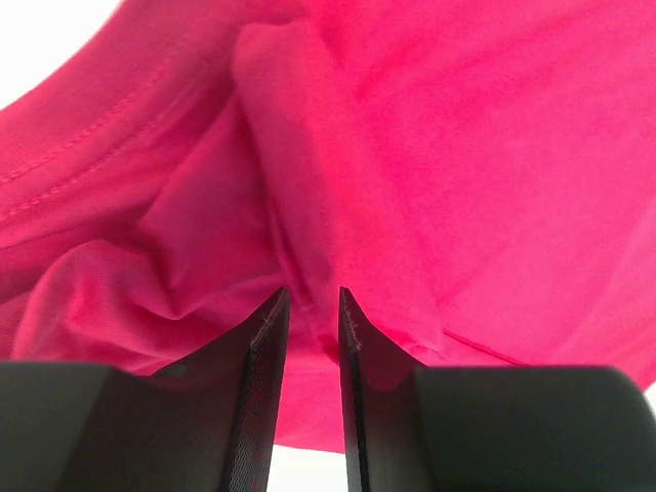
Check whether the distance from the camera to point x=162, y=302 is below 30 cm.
yes
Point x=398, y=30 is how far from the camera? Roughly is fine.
Seen from the camera, point x=398, y=30 lies at a depth of 13 cm.
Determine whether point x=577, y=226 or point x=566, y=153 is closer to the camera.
Checking point x=577, y=226 against point x=566, y=153, the one with less depth is point x=566, y=153.
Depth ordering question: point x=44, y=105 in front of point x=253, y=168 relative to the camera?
yes
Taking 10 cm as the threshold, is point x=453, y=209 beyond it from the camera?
yes
